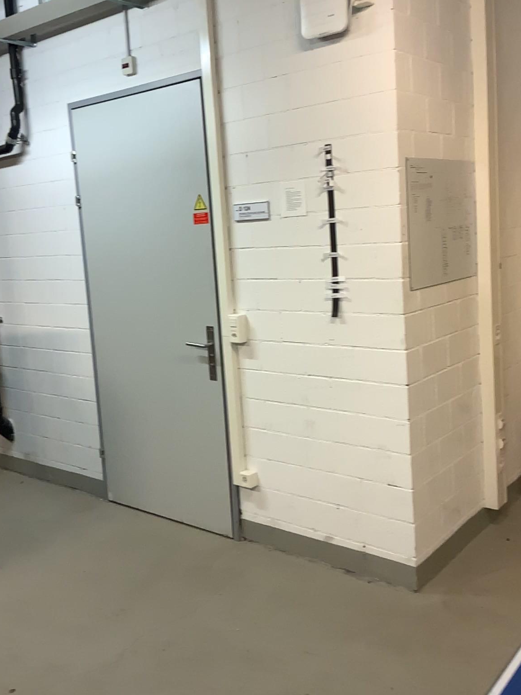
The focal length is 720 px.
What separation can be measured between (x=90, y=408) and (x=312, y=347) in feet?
5.78

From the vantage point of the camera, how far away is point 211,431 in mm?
3733

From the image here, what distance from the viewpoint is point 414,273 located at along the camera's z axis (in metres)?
3.00

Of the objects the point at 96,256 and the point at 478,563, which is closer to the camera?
the point at 478,563

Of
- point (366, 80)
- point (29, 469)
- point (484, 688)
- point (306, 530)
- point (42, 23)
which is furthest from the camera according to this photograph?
point (29, 469)

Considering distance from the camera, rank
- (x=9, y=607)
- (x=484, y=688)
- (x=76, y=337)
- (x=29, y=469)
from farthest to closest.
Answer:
1. (x=29, y=469)
2. (x=76, y=337)
3. (x=9, y=607)
4. (x=484, y=688)

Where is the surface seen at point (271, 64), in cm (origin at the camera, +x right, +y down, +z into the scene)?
(5, -125, 311)

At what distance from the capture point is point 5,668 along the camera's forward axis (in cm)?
277

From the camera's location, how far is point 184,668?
8.79 feet

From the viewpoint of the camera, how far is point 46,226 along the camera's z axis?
4399 millimetres

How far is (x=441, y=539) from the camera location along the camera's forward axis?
3310 mm

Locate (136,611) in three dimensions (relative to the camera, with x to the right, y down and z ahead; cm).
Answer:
(-52, 110, 309)

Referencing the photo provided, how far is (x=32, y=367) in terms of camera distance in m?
4.79

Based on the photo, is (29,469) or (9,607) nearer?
(9,607)

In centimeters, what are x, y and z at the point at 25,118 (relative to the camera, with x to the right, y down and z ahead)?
(-145, -142, 439)

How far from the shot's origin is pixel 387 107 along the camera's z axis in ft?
9.11

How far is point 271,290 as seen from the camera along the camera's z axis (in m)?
3.34

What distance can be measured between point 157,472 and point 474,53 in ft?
8.88

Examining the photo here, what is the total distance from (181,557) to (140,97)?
233cm

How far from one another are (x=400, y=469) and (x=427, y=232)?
102cm

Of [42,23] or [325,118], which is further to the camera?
[42,23]

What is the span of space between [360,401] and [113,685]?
144 centimetres

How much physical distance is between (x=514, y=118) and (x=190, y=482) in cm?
256
